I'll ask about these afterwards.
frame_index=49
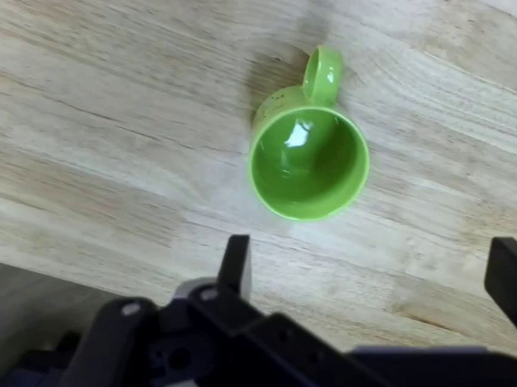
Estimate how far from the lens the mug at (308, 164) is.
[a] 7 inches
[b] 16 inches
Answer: b
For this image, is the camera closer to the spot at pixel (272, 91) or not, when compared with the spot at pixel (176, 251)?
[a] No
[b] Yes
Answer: b
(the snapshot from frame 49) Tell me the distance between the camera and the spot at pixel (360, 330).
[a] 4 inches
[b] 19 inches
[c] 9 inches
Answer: b
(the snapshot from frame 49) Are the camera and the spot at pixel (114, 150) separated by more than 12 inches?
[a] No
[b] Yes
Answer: b
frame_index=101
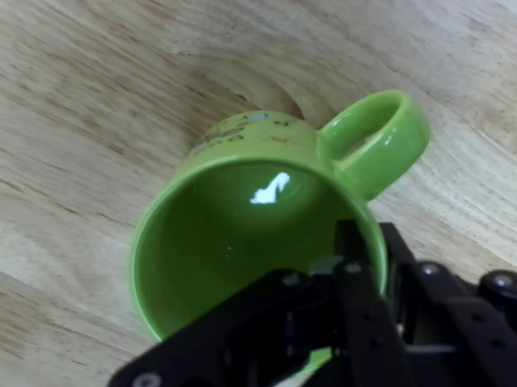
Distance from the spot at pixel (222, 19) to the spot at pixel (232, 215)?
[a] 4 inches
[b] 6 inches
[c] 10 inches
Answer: a
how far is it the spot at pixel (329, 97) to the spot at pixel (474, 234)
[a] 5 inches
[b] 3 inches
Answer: a
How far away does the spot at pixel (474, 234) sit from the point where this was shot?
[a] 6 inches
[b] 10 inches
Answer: b
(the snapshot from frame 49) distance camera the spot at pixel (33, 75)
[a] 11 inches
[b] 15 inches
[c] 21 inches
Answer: b
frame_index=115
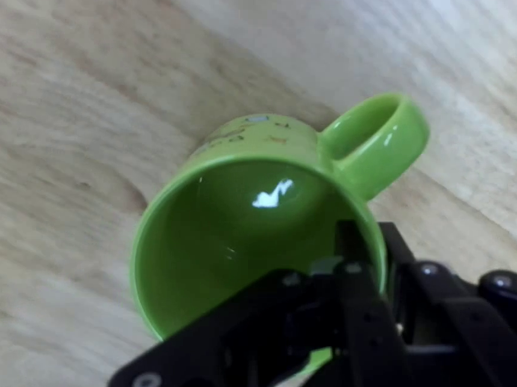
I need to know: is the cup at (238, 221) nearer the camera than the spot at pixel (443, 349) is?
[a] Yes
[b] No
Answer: b
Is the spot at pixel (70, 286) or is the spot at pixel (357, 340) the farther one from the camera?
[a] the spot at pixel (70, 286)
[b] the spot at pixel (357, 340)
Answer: a
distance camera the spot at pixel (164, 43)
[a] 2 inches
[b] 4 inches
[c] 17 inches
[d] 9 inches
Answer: d
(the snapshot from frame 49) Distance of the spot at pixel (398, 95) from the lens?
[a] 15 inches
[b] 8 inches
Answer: a
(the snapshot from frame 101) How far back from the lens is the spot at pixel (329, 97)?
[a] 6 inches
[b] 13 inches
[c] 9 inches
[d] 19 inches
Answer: c
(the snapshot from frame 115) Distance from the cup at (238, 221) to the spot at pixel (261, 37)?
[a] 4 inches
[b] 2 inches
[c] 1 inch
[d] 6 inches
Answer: a
